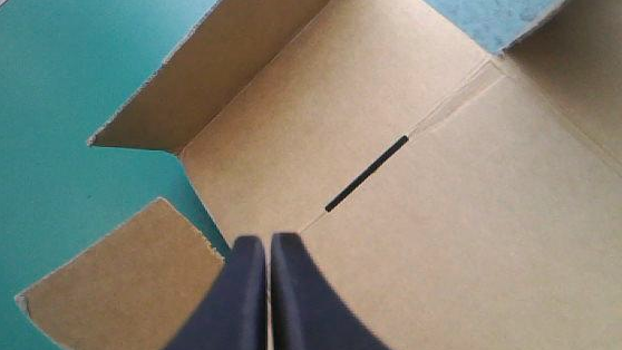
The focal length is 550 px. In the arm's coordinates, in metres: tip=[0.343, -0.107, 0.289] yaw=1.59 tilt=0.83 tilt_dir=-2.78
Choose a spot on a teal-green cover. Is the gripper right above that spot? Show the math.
Teal-green cover: pixel (31, 125)
Spot straight below the gripper: (402, 329)
Gap right in the image ≈ -0.277 m
Gap up in the image ≈ 0.169 m
Image right, in the arm's axes = (cos(yaw), sin(yaw)) = (cos(1.59), sin(1.59)) = (-0.019, 1.000)
Image up, in the arm's axes = (-sin(yaw), cos(yaw)) = (-1.000, -0.019)
Move = gap right × image right + gap up × image up = -0.277 × (-0.019, 1.000) + 0.169 × (-1.000, -0.019) = (-0.164, -0.280) m
Target = tip + move = (0.343, -0.107) + (-0.164, -0.280) = (0.179, -0.387) m
Length of the move = √((-0.164)² + (-0.280)²) = 0.324 m
Lined up (within 0.02 m)? 0.324 ≥ 0.02, so no
